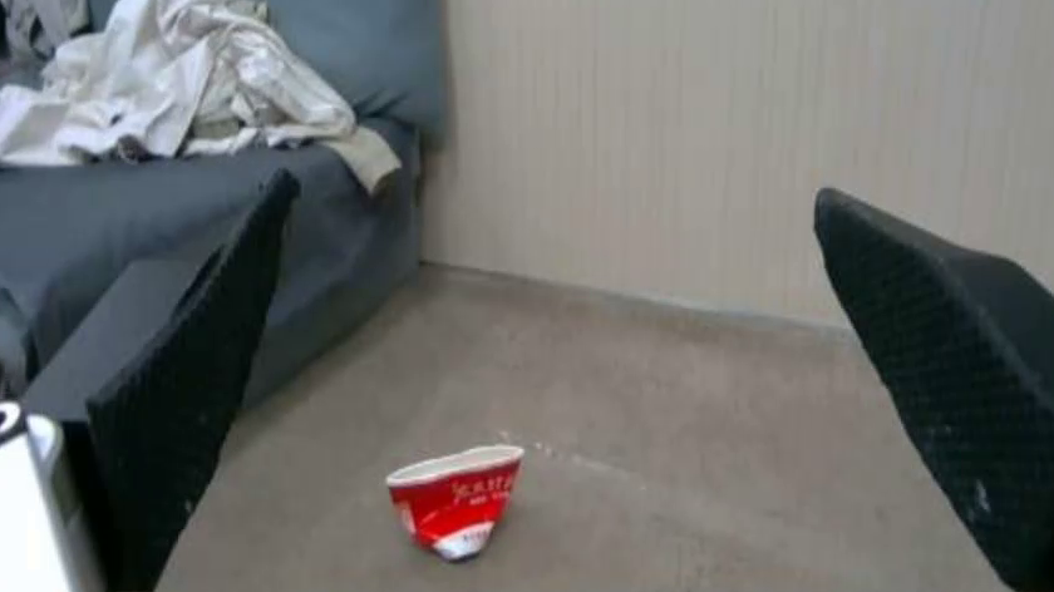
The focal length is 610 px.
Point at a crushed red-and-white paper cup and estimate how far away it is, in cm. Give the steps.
Position in the image: (448, 498)
Endpoints: (401, 520), (511, 492)
Size in pixels = sqrt((511 - 401)**2 + (520 - 492)**2) = 114 px
Actual size ~ 13.0 cm
Distance from the camera = focal length * actual size / size in pixels = 610 * 13.0 / 114 = 69.6 cm
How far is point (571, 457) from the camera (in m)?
0.82
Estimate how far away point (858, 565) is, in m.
0.65
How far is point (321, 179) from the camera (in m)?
1.00
